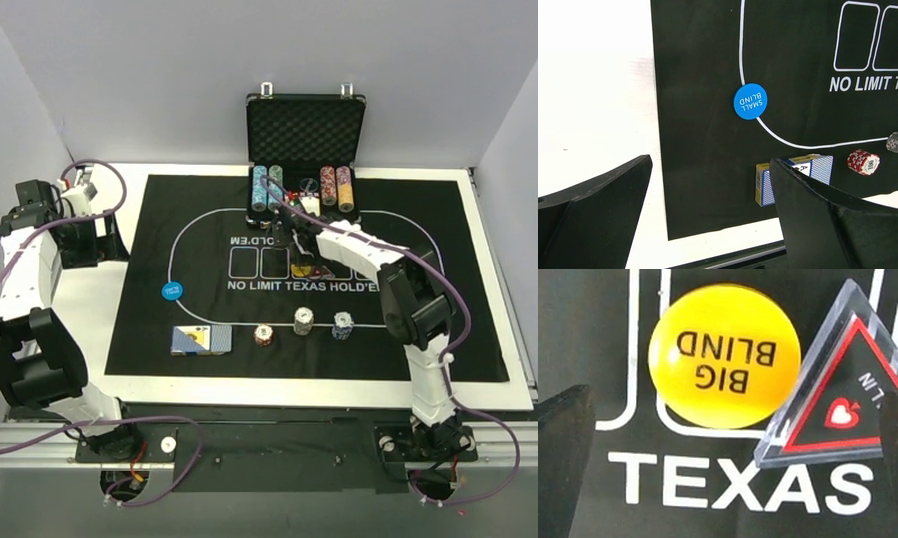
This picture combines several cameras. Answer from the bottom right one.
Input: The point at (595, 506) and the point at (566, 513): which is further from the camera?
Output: the point at (595, 506)
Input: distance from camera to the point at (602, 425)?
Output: 18.2 centimetres
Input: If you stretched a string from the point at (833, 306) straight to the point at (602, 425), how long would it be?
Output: 9.0 centimetres
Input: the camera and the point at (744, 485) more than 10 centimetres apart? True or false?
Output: true
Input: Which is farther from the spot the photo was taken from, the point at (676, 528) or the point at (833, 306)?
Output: the point at (676, 528)
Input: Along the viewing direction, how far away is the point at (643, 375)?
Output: 17.3 centimetres
